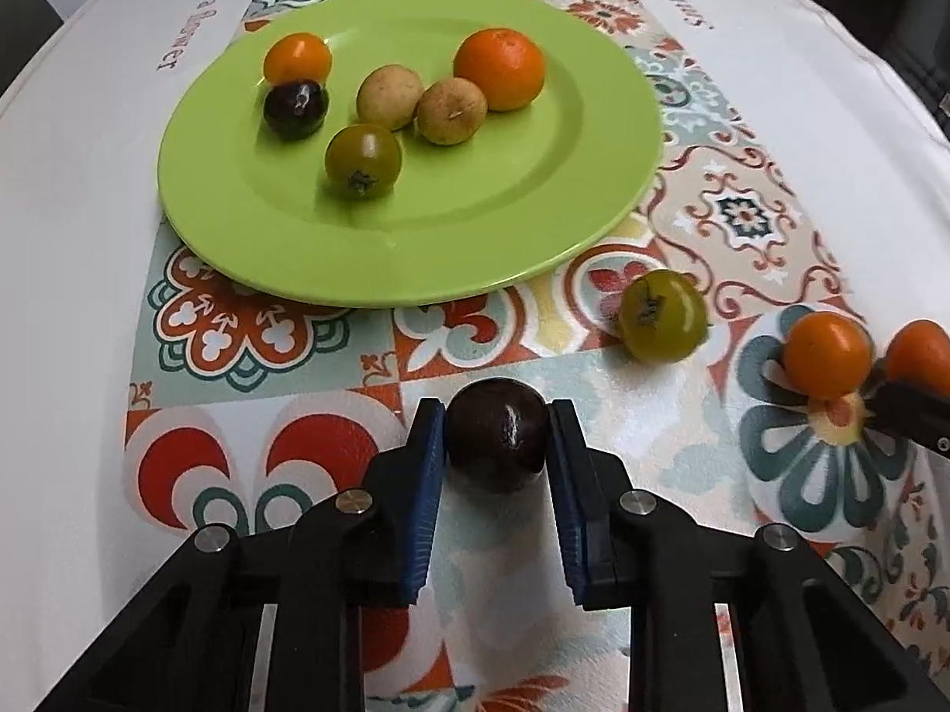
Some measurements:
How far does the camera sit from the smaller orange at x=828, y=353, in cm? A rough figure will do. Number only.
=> 12
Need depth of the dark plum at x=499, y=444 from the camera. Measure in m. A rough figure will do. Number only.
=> 0.11
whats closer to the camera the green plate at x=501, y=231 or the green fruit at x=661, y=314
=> green fruit
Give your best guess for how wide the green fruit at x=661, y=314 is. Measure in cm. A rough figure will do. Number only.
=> 3
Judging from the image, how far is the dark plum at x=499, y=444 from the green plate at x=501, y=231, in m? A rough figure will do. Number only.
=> 0.07
